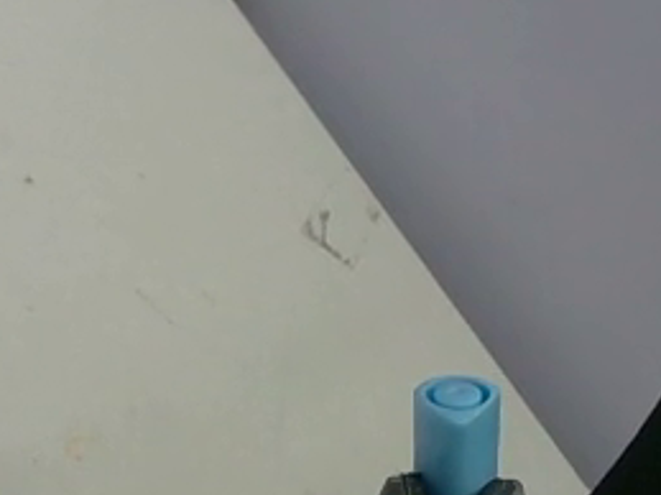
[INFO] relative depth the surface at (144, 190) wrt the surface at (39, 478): 165 millimeters.
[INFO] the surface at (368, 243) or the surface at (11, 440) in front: The surface at (11, 440).
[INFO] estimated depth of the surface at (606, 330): 740 millimeters.
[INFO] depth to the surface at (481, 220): 786 millimeters.
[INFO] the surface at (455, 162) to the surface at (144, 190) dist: 279 millimeters.
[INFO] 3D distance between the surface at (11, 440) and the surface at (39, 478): 20 millimeters.
